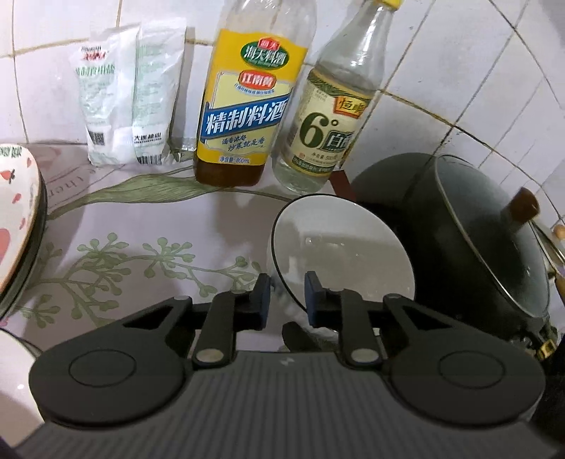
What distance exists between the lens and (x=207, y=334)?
0.069 meters

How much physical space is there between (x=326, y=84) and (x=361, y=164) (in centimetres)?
18.5

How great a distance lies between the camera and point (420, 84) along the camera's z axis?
0.897 feet

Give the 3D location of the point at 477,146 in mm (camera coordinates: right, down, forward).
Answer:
(354, -130, 374)

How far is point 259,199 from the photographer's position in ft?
0.915

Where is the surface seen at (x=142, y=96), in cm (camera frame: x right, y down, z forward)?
(-13.2, -11.2, 20.1)

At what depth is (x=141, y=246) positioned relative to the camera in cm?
20.1

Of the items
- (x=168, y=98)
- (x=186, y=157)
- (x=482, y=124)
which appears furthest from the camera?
(x=482, y=124)

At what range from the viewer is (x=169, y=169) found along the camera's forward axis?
265mm

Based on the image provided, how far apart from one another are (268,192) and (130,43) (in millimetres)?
213

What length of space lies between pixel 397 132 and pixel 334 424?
37.0 centimetres

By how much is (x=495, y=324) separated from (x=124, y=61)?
42.8 cm

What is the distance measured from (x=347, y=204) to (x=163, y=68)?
0.677ft

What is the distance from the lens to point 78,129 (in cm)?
23.5

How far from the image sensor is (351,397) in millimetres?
46

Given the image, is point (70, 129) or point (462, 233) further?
point (70, 129)

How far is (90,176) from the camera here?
221mm

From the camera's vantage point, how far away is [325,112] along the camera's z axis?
0.756 ft

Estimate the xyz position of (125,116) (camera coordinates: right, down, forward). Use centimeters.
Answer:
(-15.0, -9.5, 20.3)

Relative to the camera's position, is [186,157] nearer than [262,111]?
No

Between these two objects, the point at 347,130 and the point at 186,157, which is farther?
the point at 186,157

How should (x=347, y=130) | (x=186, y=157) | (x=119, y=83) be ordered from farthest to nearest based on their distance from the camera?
(x=186, y=157) → (x=347, y=130) → (x=119, y=83)

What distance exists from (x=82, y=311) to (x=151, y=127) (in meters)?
0.178
